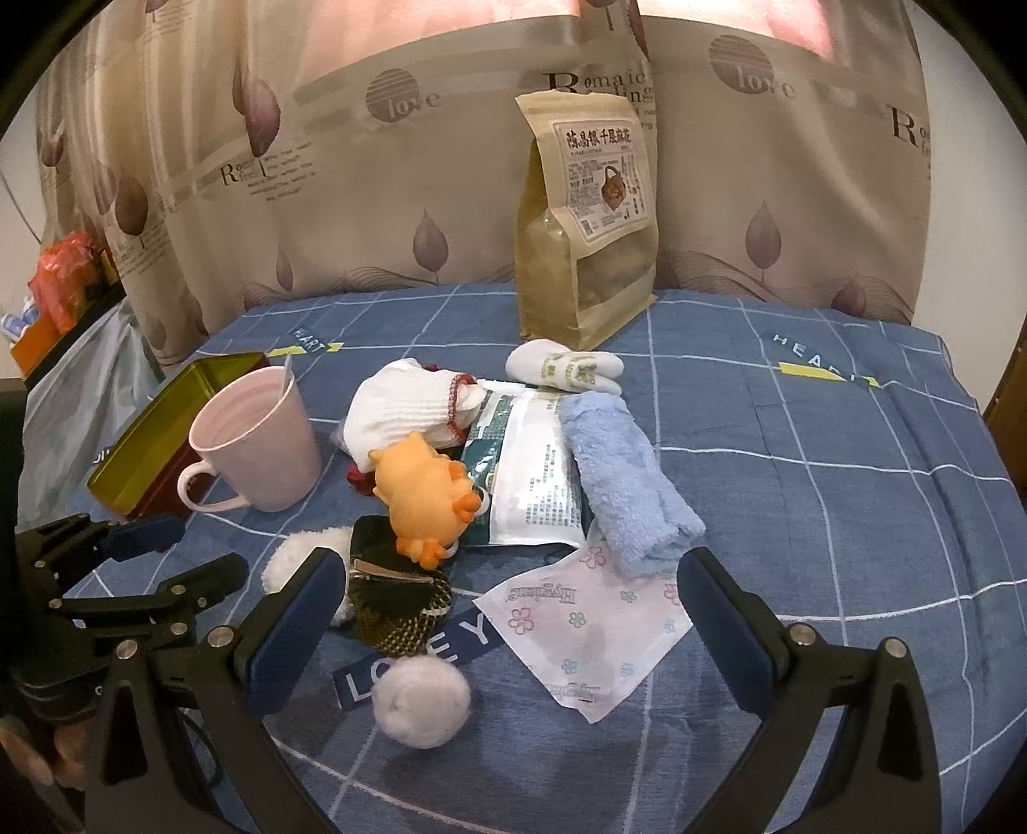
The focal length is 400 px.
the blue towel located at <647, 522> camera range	17 centimetres
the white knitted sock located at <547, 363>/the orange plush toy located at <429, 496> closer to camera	The orange plush toy
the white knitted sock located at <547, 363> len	8 centimetres
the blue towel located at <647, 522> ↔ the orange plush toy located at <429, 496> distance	10 centimetres
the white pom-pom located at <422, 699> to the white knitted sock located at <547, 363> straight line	22 centimetres
